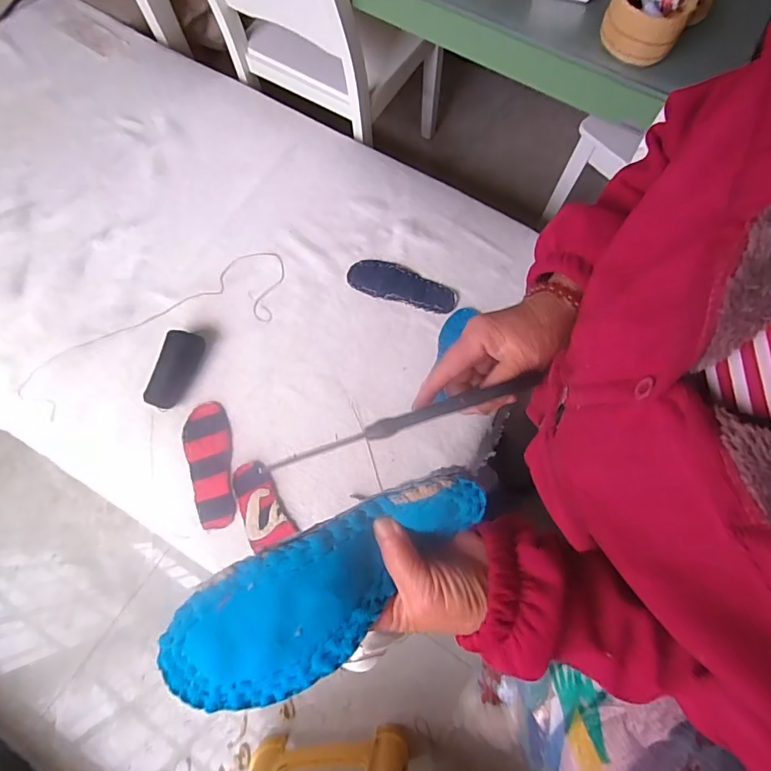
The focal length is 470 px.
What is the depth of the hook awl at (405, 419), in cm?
33.3
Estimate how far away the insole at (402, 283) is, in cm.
96.3
